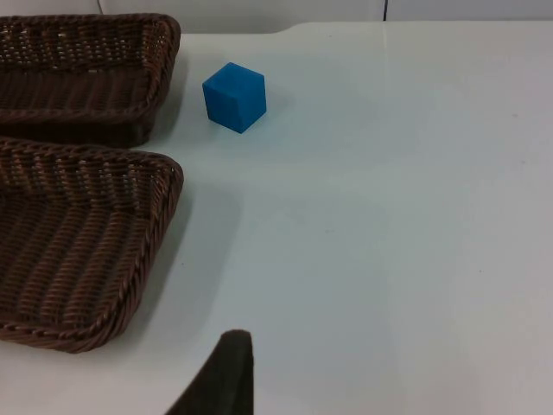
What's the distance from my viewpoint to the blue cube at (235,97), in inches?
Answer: 21.7in
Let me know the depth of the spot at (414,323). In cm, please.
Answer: 42.4cm
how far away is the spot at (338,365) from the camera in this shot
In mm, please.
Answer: 404mm
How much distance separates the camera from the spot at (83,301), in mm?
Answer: 440mm
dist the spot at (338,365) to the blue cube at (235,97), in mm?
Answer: 296mm
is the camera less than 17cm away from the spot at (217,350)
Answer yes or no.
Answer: yes
